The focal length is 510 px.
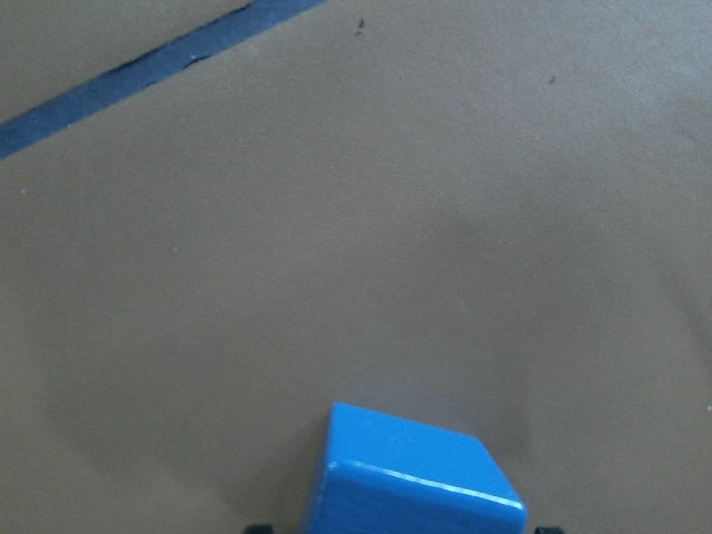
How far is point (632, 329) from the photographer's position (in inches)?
6.71

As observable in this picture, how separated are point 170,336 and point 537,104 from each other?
0.142m

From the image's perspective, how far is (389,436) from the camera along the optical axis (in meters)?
0.148

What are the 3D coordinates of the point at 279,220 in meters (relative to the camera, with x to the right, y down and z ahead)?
(-0.025, -0.015, 0.168)

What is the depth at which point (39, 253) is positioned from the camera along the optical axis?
16.6 centimetres

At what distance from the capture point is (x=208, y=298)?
0.168 metres

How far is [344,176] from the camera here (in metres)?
0.168

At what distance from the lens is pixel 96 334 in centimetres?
16.7

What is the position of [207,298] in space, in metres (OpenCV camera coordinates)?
(-0.049, 0.011, 0.168)

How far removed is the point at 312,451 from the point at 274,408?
1.9cm

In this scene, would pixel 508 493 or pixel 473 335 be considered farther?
pixel 473 335

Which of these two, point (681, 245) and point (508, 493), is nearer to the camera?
point (508, 493)

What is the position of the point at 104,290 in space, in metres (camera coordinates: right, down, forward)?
(-0.082, 0.008, 0.167)

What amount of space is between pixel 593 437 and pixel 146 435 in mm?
148

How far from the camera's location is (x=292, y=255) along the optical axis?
0.168 meters

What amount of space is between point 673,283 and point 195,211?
159 millimetres

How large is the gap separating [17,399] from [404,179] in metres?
0.145

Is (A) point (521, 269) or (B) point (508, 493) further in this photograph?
(A) point (521, 269)

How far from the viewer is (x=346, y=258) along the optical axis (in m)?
0.168

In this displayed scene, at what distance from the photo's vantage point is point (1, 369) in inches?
6.57

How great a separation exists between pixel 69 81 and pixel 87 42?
0.045ft
